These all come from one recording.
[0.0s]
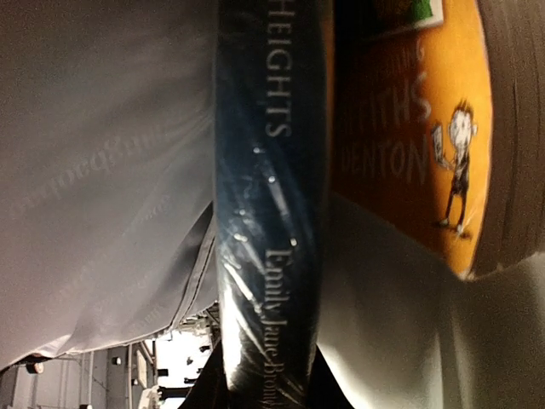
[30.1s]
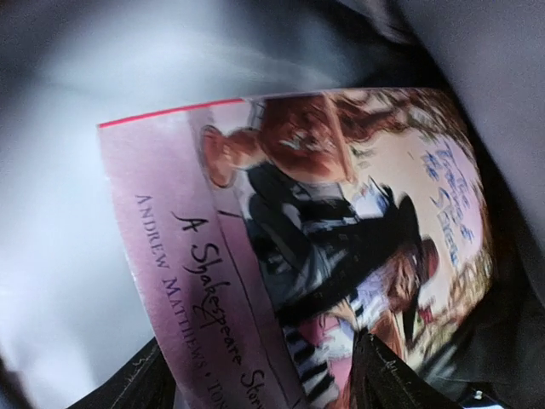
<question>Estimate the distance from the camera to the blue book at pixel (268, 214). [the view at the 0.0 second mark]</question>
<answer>~4.6 cm</answer>
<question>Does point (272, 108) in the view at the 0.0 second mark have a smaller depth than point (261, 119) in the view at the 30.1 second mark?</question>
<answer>Yes</answer>
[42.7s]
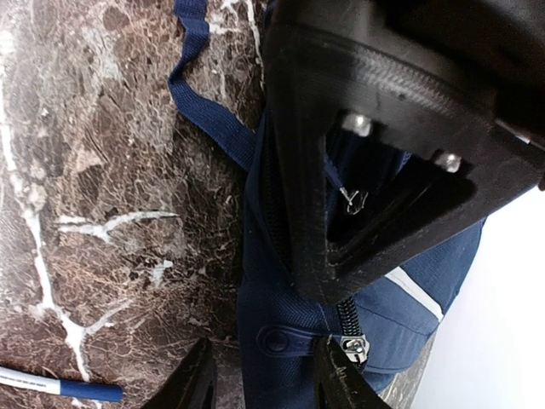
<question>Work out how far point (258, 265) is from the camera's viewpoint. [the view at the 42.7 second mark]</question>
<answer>~11.3 cm</answer>
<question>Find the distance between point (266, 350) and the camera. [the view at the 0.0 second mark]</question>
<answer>~5.1 cm</answer>
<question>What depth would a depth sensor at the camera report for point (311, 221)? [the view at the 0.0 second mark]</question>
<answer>~4.7 cm</answer>
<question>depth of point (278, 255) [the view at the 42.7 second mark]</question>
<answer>~10.5 cm</answer>
